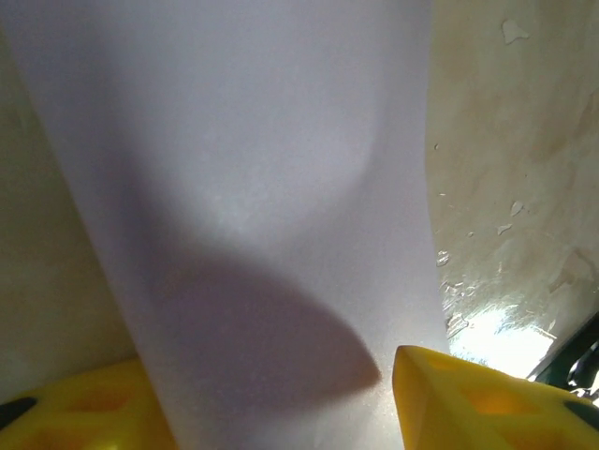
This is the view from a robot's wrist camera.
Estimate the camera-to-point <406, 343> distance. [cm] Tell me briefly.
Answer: Point <406, 343> sits about 13.8 cm away.
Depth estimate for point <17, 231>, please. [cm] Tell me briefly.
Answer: Depth: 6.3 cm.
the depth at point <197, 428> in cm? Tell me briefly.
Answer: It's 8.4 cm away.
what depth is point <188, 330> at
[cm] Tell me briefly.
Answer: It's about 7.9 cm away.
